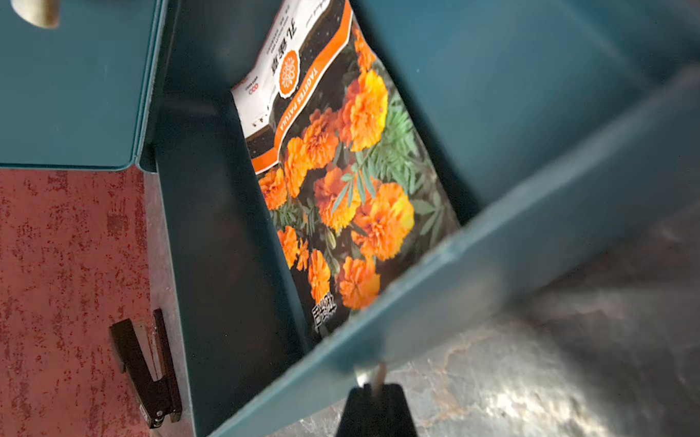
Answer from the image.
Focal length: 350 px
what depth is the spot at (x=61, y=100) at About 0.153 meters.
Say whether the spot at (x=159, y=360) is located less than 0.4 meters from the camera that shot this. No.
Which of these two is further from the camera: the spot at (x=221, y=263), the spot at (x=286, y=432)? The spot at (x=286, y=432).
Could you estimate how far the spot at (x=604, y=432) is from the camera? About 0.092 meters.
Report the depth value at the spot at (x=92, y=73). About 0.148 meters.
